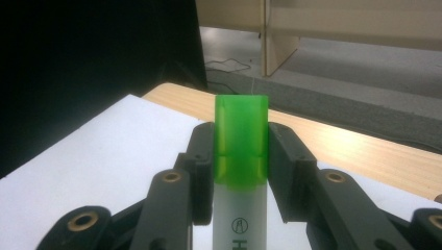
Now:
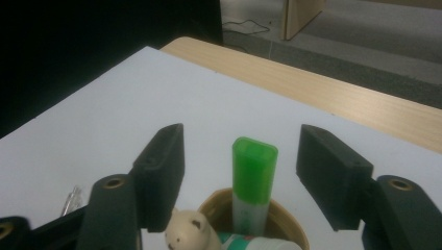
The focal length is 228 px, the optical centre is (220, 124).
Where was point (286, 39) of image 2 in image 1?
[266, 75]
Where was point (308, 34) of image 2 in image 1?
[286, 70]
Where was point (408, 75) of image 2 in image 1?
[382, 105]
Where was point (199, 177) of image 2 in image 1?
hidden
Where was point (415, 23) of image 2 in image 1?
[380, 58]
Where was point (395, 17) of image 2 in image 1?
[363, 52]
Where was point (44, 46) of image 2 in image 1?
[24, 94]
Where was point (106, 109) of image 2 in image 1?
[85, 164]
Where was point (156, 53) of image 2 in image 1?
[139, 101]
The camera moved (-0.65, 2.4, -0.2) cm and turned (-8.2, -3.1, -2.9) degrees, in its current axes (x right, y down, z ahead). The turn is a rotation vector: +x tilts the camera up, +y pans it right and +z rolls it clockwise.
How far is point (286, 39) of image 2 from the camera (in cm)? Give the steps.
In image 1: (266, 75)
Lens distortion: small
Without the rotation = (266, 75) rotated by (8.2, 3.1, 2.9) degrees = (285, 42)
Shift in y = 42 - 39 = 3 px, too small to triangulate
Depth by eye ≈ 165.0 cm
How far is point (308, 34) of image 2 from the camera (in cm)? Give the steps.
In image 1: (286, 70)
Lens distortion: small
Without the rotation = (286, 70) rotated by (8.2, 3.1, 2.9) degrees = (307, 37)
Shift in y = 37 - 34 = 3 px, too small to triangulate
Depth by eye ≈ 167.6 cm
